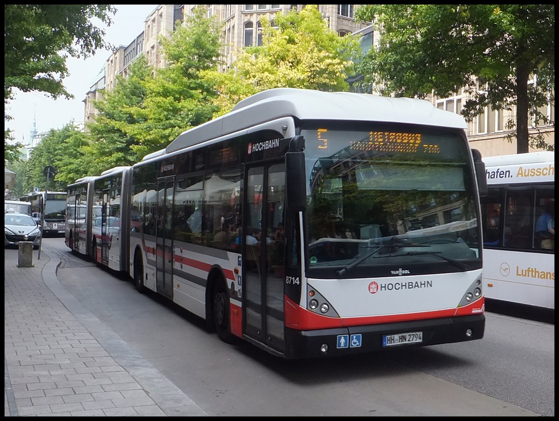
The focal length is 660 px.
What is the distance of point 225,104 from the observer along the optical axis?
29.5m

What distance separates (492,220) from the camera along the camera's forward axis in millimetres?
11797

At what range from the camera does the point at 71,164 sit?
186 ft

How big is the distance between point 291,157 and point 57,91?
54.4ft

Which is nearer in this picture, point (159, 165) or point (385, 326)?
point (385, 326)

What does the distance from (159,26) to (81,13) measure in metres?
62.9

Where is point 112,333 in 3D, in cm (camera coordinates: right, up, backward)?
(-232, -171, -918)

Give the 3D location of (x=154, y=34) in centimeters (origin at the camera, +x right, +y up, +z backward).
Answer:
(-1368, 1935, -7219)

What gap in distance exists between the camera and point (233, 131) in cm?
876

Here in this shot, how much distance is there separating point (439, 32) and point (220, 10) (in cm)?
4234

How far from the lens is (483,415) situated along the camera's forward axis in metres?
5.57

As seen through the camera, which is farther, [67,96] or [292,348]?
[67,96]

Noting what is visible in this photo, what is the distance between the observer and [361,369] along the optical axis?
7.27m

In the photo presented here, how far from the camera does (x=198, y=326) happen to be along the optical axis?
33.7 feet

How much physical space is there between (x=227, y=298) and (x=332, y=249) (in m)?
2.36

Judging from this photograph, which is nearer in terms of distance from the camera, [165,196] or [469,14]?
[165,196]

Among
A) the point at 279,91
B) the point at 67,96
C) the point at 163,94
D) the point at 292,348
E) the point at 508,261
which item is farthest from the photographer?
the point at 163,94

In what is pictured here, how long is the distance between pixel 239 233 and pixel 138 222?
21.9 feet

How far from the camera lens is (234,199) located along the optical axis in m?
8.31

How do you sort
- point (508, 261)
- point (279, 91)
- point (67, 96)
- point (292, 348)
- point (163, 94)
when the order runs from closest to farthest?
point (292, 348) → point (279, 91) → point (508, 261) → point (67, 96) → point (163, 94)

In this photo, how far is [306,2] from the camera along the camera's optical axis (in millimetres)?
6785

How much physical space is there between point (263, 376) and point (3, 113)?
3719mm

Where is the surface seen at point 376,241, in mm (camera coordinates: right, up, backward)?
(993, -317, -6727)
